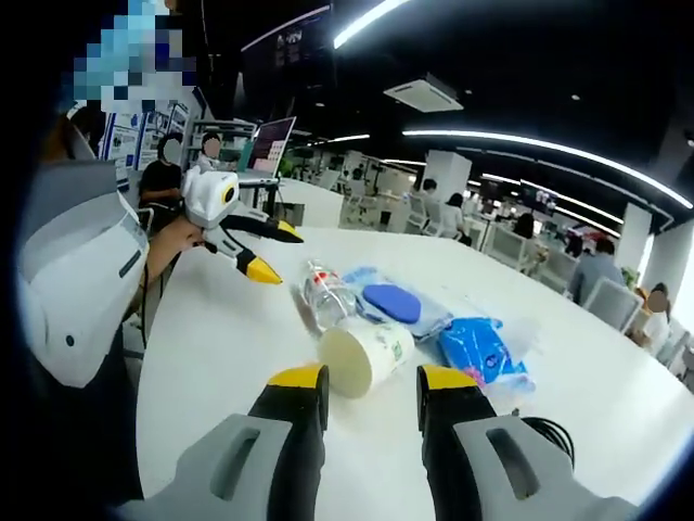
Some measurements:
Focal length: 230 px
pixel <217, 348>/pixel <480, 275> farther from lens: Pixel <480, 275>.
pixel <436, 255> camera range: 884 millimeters.
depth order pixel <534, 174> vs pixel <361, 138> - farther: Pixel <361, 138>.
